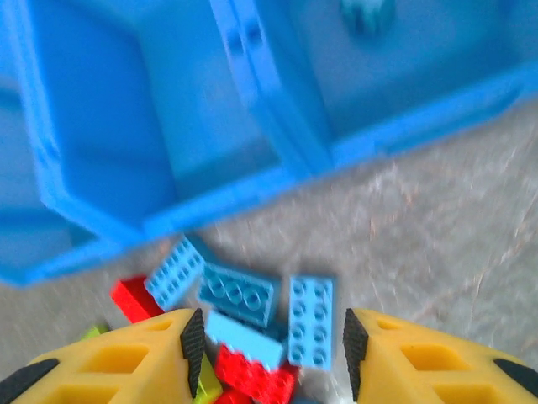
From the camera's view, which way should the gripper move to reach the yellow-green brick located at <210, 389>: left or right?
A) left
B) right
A) left
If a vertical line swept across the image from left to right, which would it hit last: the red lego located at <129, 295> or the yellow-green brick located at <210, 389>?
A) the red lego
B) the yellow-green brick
B) the yellow-green brick
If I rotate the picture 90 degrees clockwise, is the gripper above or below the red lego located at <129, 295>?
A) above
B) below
B) below
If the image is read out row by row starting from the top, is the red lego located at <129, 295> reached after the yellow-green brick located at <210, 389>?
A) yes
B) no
B) no
